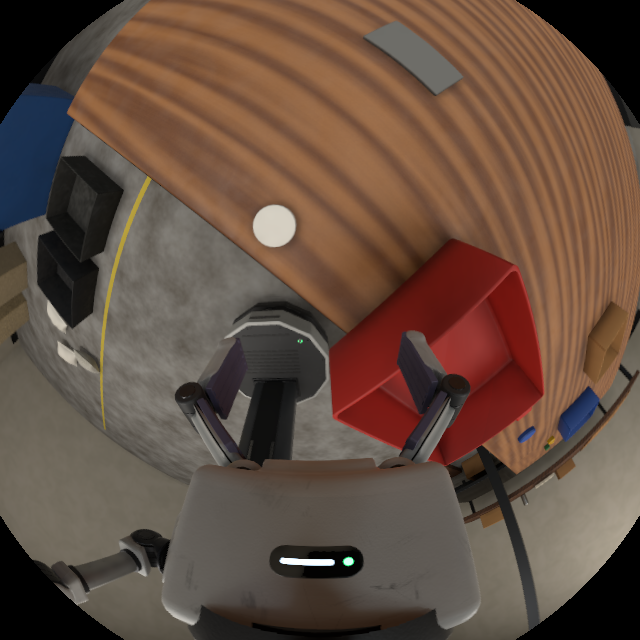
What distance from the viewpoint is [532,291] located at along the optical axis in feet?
0.911

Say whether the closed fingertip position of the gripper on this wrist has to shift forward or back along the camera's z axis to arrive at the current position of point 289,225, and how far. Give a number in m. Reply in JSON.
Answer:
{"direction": "forward", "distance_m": 0.099}

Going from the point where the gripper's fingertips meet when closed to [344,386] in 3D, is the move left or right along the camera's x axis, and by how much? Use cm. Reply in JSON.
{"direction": "right", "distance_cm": 2.6}

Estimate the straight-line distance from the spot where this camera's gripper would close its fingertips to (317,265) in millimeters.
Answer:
157

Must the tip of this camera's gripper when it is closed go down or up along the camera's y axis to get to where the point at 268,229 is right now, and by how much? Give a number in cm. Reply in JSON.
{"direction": "up", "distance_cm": 12.0}

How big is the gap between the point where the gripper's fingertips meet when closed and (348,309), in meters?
0.169

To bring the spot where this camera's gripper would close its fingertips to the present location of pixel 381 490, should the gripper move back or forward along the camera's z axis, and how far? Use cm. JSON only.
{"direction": "back", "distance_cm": 9.4}

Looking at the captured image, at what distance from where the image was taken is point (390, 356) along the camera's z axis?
21.2cm

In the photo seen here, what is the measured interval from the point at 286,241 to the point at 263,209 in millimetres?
46

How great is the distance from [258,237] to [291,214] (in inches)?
1.81

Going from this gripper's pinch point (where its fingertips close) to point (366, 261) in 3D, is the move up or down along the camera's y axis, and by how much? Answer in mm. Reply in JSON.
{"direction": "up", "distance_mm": 90}

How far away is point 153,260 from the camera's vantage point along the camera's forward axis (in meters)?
1.023

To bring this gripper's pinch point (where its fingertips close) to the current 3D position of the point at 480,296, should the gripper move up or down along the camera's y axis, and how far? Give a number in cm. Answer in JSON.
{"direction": "up", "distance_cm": 3.9}

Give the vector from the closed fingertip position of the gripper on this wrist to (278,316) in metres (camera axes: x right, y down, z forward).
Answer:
(-0.181, -0.034, 0.834)

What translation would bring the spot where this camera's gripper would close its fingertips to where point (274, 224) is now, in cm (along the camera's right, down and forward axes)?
(-5.1, -12.5, 9.7)

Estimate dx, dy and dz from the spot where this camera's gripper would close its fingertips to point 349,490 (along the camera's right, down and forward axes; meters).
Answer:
(0.006, 0.021, -0.093)

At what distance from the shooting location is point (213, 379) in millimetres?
97

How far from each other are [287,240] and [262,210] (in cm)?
4.5

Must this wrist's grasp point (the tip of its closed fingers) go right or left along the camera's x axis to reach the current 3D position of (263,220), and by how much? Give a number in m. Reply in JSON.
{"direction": "left", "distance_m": 0.064}

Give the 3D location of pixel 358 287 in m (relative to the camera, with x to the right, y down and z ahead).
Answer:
(0.049, -0.041, 0.281)
